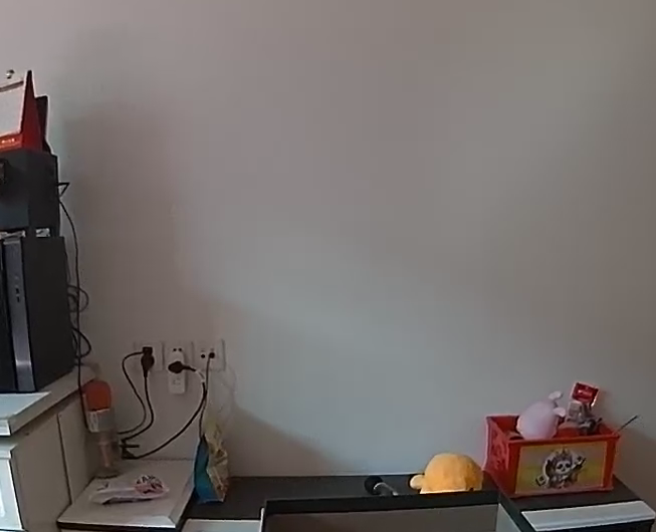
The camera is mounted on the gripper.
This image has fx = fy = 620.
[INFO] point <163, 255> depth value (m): 1.640
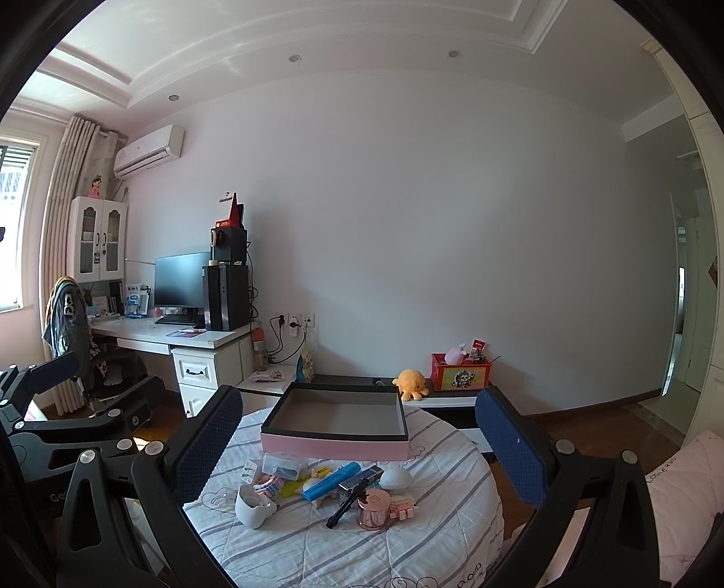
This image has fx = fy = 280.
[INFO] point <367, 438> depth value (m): 0.469
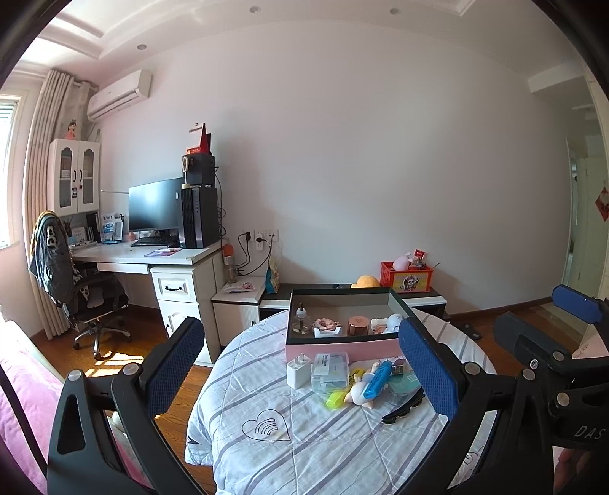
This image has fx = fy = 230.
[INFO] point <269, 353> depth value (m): 0.440
